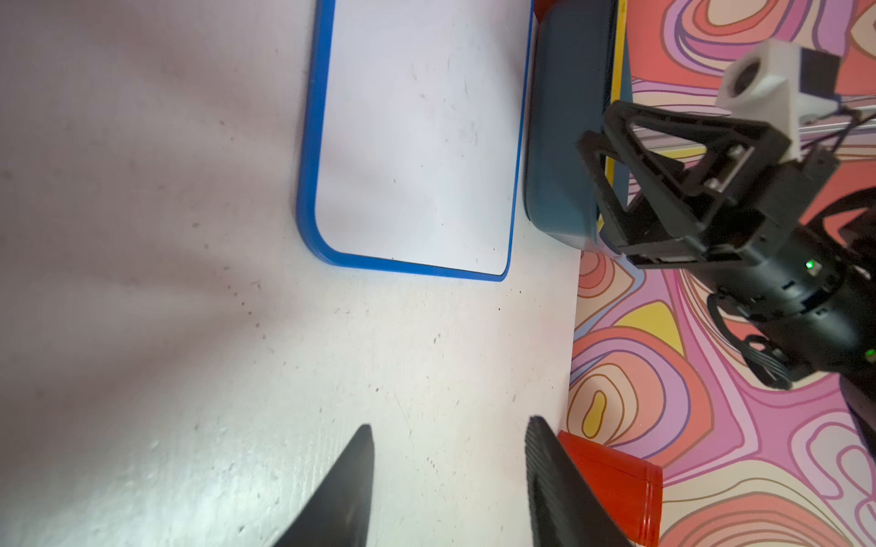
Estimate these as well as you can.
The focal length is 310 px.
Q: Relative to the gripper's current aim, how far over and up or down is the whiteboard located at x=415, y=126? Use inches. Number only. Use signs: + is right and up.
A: [-0.5, 3.0]
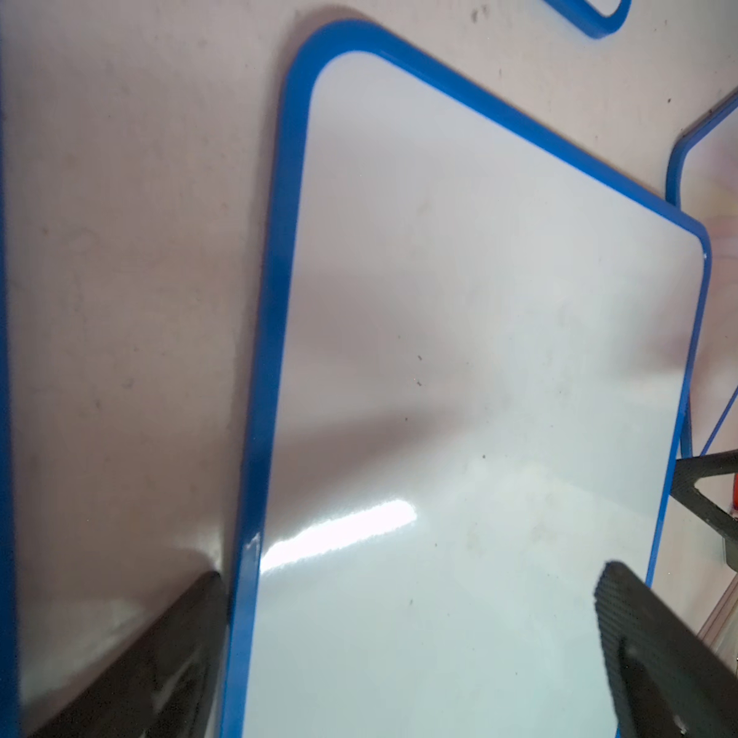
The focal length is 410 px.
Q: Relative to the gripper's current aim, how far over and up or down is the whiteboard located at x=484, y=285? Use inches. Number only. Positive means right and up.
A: [1.1, 1.9]
